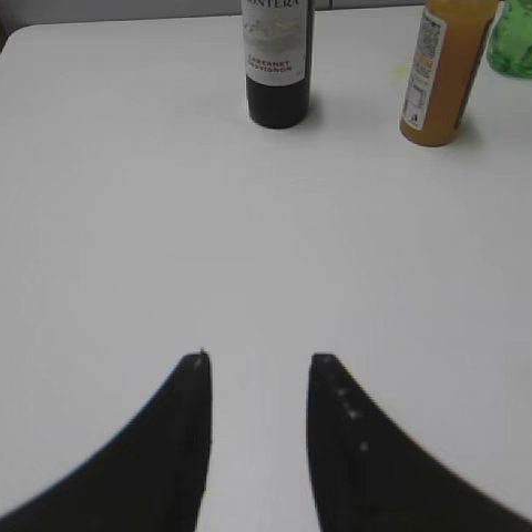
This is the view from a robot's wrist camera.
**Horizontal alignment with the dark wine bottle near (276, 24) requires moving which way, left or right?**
right

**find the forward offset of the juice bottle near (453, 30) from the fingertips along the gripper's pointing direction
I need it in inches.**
13.4 in

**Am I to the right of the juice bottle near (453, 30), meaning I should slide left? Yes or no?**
no

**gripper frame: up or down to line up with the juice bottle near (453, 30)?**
up

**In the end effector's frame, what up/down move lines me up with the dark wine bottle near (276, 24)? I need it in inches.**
3.5 in up

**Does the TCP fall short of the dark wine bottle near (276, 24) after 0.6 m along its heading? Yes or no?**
no

